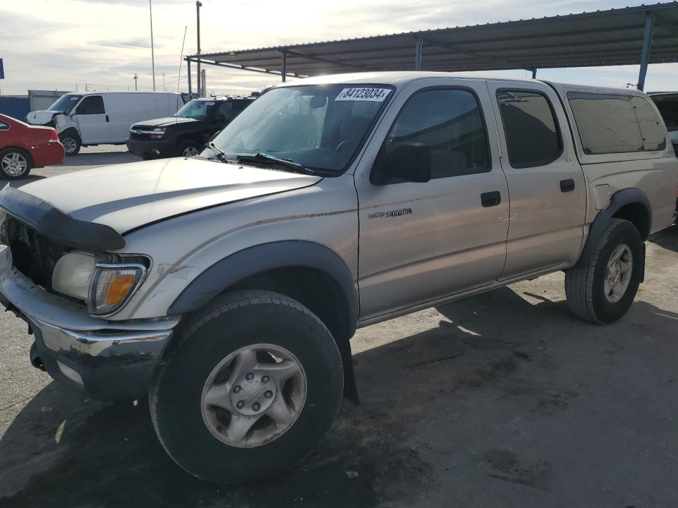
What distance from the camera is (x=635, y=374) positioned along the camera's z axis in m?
4.09

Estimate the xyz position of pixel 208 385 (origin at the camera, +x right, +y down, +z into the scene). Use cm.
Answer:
(-55, 55, 255)

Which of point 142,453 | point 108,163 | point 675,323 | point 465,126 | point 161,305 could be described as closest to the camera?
point 161,305

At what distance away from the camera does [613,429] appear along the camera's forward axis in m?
3.36

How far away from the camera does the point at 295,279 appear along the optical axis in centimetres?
311

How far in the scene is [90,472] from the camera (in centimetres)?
284

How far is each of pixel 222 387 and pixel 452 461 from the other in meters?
1.22

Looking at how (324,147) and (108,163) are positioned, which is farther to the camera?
(108,163)

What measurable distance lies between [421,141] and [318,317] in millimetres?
1218

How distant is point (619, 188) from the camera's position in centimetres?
479

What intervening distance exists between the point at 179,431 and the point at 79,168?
46.9 feet

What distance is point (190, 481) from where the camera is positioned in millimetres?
2782

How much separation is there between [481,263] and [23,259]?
2.63m

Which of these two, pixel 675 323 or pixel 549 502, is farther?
pixel 675 323

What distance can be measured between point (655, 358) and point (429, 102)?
2.52 m

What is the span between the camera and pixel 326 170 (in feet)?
10.4

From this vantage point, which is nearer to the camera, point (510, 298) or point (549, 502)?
point (549, 502)

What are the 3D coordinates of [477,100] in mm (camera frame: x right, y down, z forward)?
(862, -956, 3818)

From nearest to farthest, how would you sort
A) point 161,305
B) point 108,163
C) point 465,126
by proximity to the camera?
point 161,305 < point 465,126 < point 108,163

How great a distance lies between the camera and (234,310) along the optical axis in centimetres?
257

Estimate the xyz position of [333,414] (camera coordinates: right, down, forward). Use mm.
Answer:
(-26, 773, 2911)

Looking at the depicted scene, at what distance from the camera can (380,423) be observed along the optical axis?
3.38 meters

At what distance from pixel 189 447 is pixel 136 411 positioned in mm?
1026
